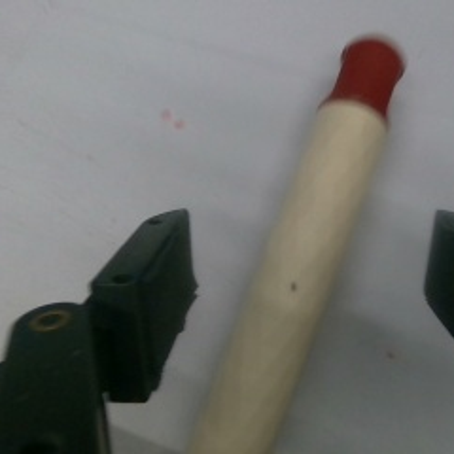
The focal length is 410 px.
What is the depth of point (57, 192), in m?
0.135
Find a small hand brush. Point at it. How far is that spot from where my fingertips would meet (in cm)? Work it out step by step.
Where the fingertips would meet: pixel (309, 250), depth ≈ 11.2 cm
Small hand brush: pixel (303, 275), depth ≈ 11.3 cm
Forward = object depth - fingertip depth = 11.3 - 11.2 = 0.1 cm
Right of the fingertips ≈ -0.2 cm
Down from the fingertips ≈ 0.7 cm
Distance = √(forward² + right² + down²) = √(0.1² + (-0.2)² + 0.7²) = 0.7 cm
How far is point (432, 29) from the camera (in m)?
0.161
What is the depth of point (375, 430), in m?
0.118
